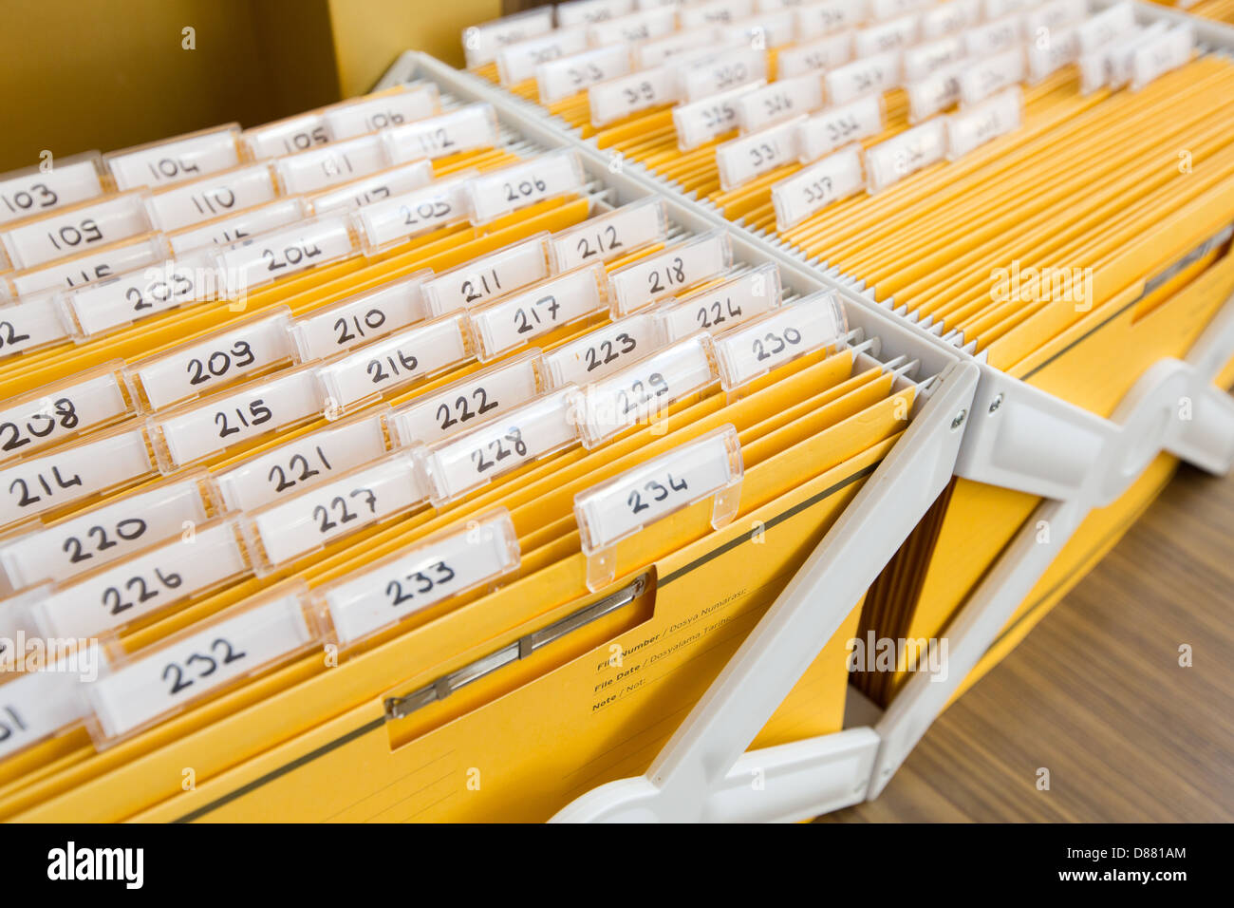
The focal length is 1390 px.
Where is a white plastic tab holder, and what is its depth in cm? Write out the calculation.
Location: (198, 664)
Edges: (87, 720), (309, 609)
Size in the image = sqrt((309 - 87)**2 + (720 - 609)**2) = 248 px
Physical size ~ 5.1 cm
Depth = focal length * physical size / size in the image = 1390 * 5.1 / 248 = 28.6 cm
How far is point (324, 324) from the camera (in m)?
0.358
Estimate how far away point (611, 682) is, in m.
0.348
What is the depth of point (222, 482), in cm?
31.5
